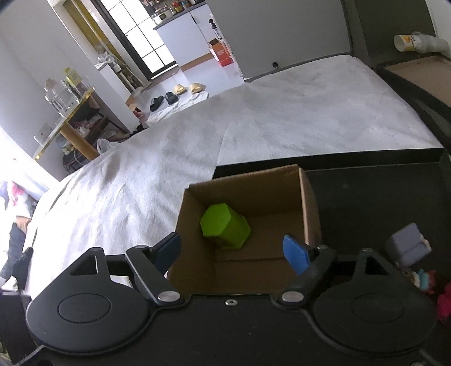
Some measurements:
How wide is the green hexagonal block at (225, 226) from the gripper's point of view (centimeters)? Looks like 4.7 cm.
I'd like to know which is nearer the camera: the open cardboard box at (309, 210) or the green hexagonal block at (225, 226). I'd say the open cardboard box.
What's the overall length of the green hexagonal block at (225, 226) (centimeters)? Looks like 6.8 cm.
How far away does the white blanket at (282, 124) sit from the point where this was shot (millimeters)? I'd say 418 mm.
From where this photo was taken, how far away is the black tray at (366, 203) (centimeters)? About 24.7 cm.
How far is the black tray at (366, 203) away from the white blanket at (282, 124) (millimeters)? I'd say 243 mm.
